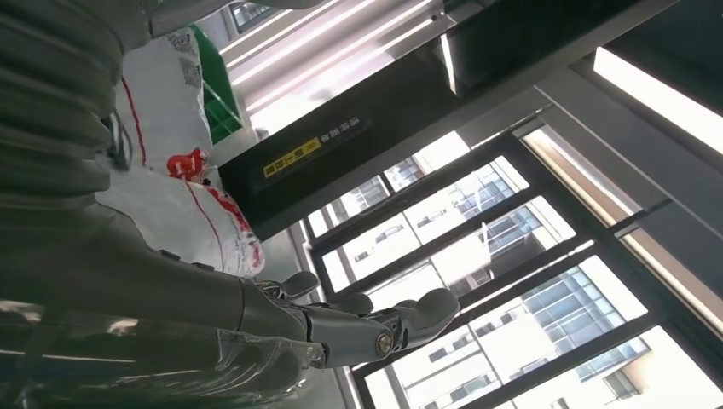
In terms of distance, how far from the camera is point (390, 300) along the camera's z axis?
2.701 meters
